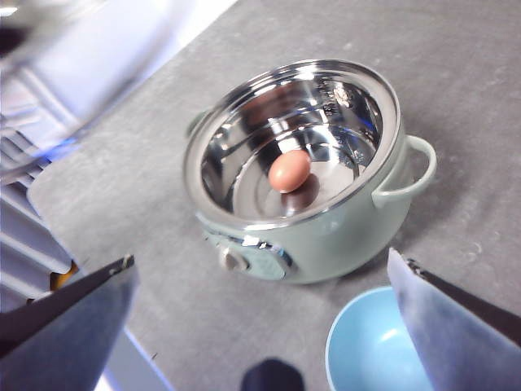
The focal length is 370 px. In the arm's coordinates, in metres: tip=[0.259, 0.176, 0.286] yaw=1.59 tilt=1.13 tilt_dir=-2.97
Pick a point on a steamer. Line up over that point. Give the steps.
Steamer: pixel (326, 236)
Spot straight below the gripper: below the image
Gap right in the image ≈ 0.006 m
Gap up in the image ≈ 0.121 m
Image right, in the arm's axes = (cos(yaw), sin(yaw)) = (cos(1.59), sin(1.59)) = (-0.019, 1.000)
Image up, in the arm's axes = (-sin(yaw), cos(yaw)) = (-1.000, -0.019)
Move = gap right × image right + gap up × image up = 0.006 × (-0.019, 1.000) + 0.121 × (-1.000, -0.019) = (-0.121, 0.004) m
Goal = tip + move = (0.259, 0.176) + (-0.121, 0.004) = (0.138, 0.180) m
Length of the move = √((-0.121)² + 0.004²) = 0.121 m
Lined up already (within 0.02 m)? 0.121 ≥ 0.02, so no
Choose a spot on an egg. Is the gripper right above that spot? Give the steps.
Egg: pixel (289, 171)
Spot straight below the gripper: below the image
Gap right in the image ≈ -0.027 m
Gap up in the image ≈ 0.227 m
Image right, in the arm's axes = (cos(yaw), sin(yaw)) = (cos(1.59), sin(1.59)) = (-0.019, 1.000)
Image up, in the arm's axes = (-sin(yaw), cos(yaw)) = (-1.000, -0.019)
Move = gap right × image right + gap up × image up = -0.027 × (-0.019, 1.000) + 0.227 × (-1.000, -0.019) = (-0.226, -0.031) m
Goal = tip + move = (0.259, 0.176) + (-0.226, -0.031) = (0.033, 0.145) m
Length of the move = √((-0.226)² + (-0.031)²) = 0.228 m
Lined up (within 0.02 m)? 0.228 ≥ 0.02, so no
